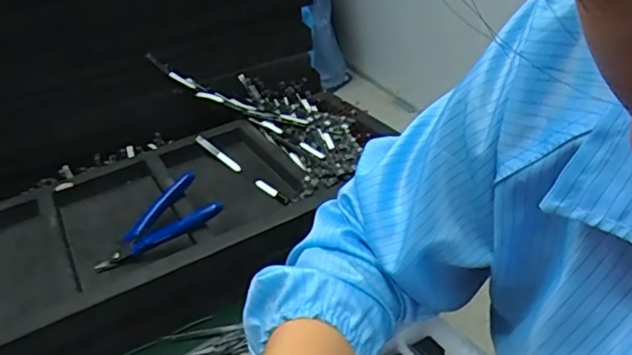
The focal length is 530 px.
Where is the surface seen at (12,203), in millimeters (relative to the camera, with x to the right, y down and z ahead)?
(-321, 27, 564)

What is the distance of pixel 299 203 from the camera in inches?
20.13

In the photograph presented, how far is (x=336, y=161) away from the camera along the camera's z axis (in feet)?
1.850

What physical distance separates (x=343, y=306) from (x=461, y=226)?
80mm

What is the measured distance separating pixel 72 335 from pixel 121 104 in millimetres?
382

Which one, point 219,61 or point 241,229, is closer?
point 241,229

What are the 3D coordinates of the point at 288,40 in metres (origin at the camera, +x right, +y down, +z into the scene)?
(-0.040, -0.200, 0.778)

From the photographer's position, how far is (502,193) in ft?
0.851

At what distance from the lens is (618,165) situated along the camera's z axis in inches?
8.09

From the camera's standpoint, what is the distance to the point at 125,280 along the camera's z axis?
43.6cm

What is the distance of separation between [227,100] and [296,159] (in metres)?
0.151

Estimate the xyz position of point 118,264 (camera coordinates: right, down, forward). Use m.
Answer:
(-0.179, 0.079, 0.484)

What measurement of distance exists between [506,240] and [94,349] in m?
0.342

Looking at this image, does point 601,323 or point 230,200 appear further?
point 230,200

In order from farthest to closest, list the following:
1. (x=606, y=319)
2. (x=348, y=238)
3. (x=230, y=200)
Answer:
(x=230, y=200)
(x=348, y=238)
(x=606, y=319)

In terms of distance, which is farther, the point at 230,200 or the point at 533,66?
the point at 230,200

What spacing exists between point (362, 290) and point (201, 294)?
0.209 metres

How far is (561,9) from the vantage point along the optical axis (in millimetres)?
228

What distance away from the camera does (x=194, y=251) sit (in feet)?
1.503

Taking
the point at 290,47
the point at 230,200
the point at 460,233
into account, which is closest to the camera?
the point at 460,233

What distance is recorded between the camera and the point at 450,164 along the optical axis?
28.4cm

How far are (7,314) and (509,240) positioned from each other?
0.397 m

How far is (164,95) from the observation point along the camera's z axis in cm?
72.6
